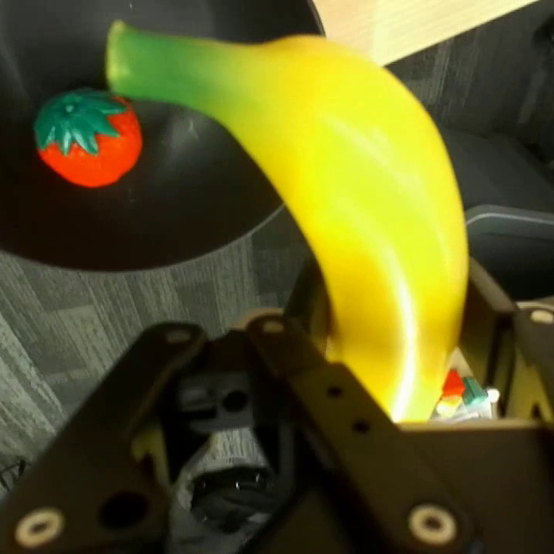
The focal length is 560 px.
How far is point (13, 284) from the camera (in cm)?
134.0
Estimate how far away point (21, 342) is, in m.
1.477
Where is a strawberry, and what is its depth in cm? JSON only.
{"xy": [88, 133], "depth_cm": 26.6}
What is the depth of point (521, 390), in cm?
11.3
